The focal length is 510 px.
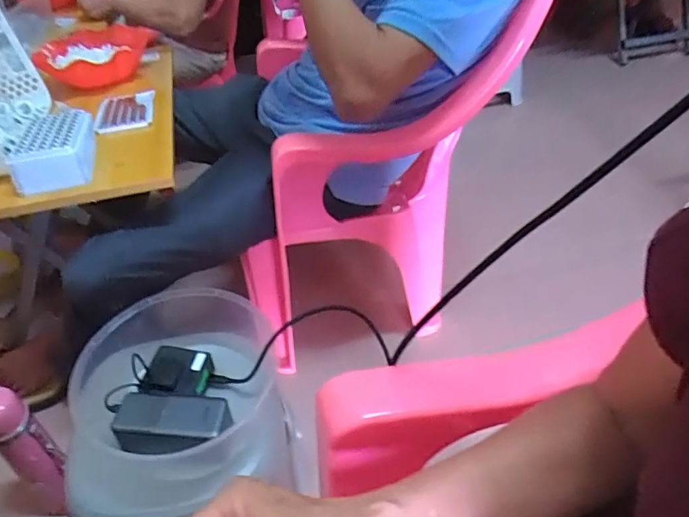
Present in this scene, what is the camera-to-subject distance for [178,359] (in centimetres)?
63.7

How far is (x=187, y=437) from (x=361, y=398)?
248 millimetres

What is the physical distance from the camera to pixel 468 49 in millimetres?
684

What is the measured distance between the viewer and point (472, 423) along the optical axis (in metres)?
0.431

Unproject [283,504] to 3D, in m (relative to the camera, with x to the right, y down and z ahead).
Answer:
(-0.036, 0.141, 0.293)

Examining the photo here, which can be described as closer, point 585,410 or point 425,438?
point 585,410

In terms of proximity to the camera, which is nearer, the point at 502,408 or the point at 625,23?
the point at 502,408

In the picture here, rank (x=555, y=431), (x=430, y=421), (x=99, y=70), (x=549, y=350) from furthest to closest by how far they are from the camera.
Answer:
(x=99, y=70) → (x=549, y=350) → (x=430, y=421) → (x=555, y=431)

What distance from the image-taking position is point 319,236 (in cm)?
87.2

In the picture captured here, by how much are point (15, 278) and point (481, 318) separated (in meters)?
1.074

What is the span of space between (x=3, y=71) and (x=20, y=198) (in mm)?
358

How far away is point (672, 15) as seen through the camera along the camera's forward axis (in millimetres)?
2310

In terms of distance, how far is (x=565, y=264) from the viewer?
128.7 cm

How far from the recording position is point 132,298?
73.3 cm

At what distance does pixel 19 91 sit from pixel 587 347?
0.962m

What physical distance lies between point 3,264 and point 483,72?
1.082 meters

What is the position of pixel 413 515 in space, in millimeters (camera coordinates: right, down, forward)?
(38, 148, 304)

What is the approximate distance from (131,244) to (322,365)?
0.505 m

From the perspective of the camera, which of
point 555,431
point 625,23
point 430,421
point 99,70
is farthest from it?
point 625,23

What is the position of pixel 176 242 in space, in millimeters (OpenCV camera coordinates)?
(-249, -24, 721)

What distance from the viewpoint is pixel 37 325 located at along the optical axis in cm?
99.8

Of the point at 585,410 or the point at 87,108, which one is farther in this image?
the point at 87,108

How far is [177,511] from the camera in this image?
54.2cm
